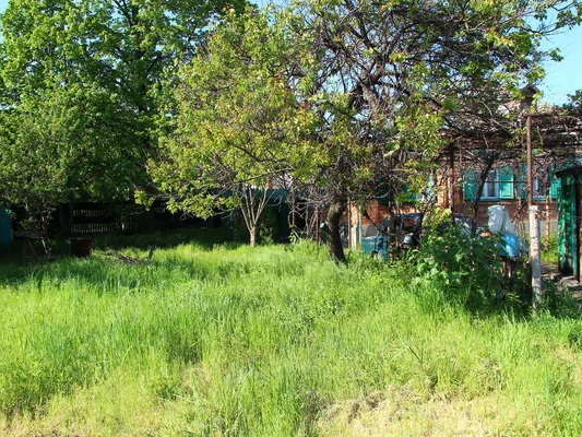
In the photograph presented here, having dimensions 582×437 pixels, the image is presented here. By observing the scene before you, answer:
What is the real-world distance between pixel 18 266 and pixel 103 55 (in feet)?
30.6

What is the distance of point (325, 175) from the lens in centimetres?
793

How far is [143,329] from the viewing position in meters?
5.82

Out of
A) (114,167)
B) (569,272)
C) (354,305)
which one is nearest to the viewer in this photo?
(354,305)

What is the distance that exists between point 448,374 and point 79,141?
15397mm

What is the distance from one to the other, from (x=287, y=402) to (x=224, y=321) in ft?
6.99

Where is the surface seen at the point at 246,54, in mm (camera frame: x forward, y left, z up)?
(8813, 777, 2852)

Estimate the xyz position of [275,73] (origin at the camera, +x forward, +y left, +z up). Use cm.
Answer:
(763, 23, 217)

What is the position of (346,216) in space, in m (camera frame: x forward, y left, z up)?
(19.62, -2.15, 0.06)

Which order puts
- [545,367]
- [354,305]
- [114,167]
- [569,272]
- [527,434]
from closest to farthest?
[527,434] < [545,367] < [354,305] < [569,272] < [114,167]

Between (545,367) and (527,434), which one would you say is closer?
(527,434)

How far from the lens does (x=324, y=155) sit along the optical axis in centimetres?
710

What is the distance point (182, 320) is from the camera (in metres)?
6.11

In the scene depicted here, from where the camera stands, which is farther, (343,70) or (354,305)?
(343,70)

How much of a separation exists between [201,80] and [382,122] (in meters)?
3.35

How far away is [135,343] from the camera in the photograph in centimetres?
552

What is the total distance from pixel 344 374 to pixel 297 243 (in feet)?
35.2

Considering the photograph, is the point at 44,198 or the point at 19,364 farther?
the point at 44,198

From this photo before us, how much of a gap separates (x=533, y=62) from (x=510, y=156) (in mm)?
2743

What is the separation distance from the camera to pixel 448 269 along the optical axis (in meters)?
6.71

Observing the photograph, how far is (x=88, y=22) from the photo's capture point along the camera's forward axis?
18117 mm

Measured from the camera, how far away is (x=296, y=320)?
6422 mm

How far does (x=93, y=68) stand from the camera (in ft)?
60.5
